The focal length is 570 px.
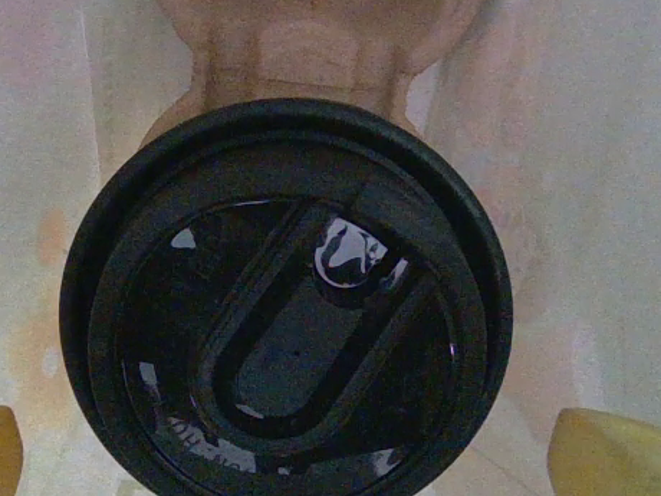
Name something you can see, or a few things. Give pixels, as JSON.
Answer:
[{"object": "coffee", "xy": [285, 321]}]

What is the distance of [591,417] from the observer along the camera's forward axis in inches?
3.58

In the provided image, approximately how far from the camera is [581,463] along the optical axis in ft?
0.298

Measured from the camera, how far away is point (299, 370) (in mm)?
117

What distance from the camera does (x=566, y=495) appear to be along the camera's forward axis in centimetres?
9.5

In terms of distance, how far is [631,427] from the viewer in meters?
0.088
